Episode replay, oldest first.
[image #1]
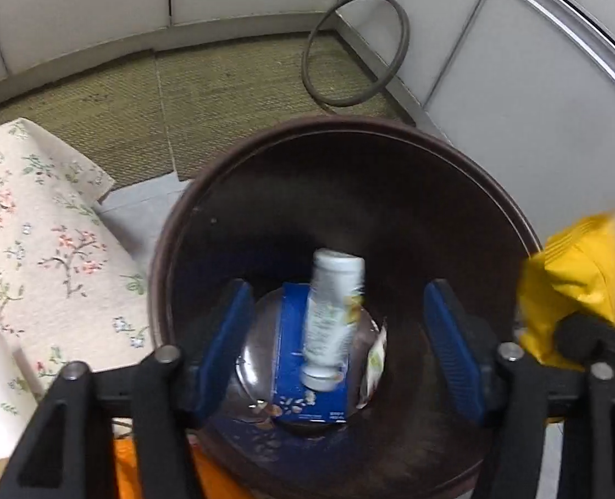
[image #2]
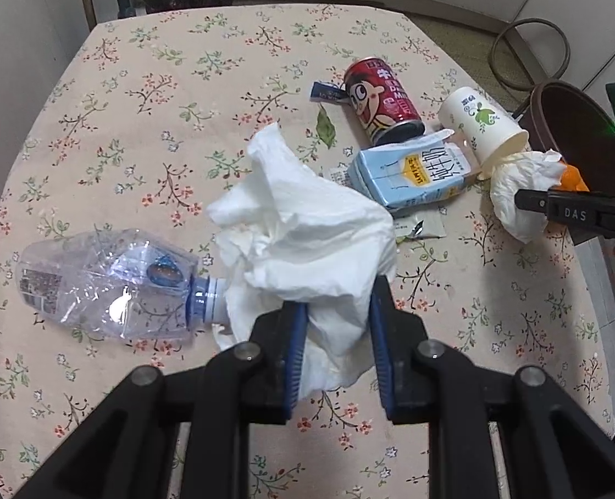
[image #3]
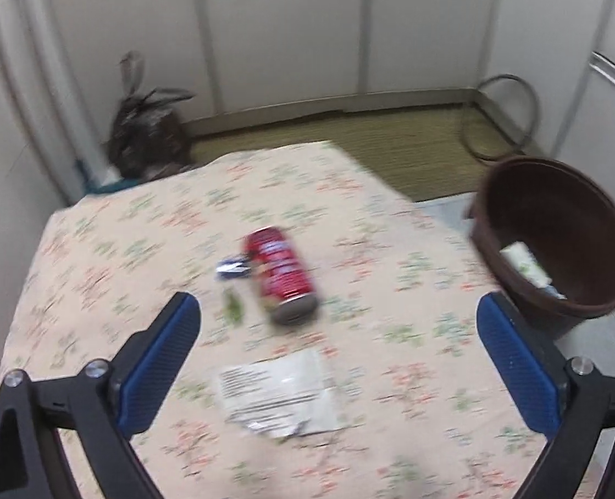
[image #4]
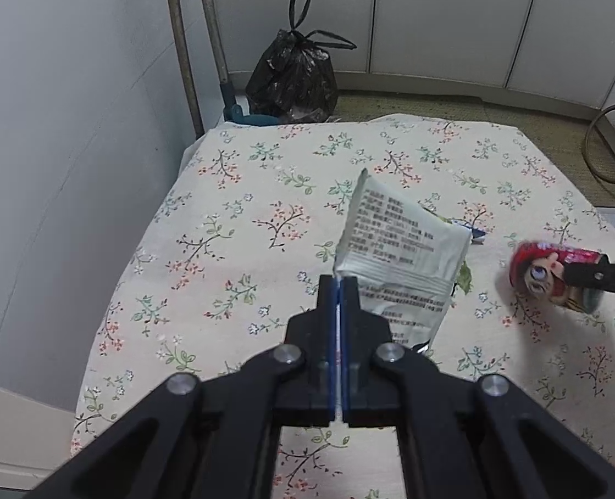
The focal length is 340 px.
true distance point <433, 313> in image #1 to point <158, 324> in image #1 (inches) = 4.8
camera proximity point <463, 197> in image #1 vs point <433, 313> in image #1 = point <433, 313> in image #1
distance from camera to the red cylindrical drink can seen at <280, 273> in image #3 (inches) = 11.7
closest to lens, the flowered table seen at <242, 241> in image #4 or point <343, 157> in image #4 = flowered table seen at <242, 241> in image #4
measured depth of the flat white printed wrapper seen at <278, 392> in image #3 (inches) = 11.2
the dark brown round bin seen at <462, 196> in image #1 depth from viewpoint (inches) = 9.8
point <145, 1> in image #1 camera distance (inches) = 19.1
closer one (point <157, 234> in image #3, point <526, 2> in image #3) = point <157, 234> in image #3
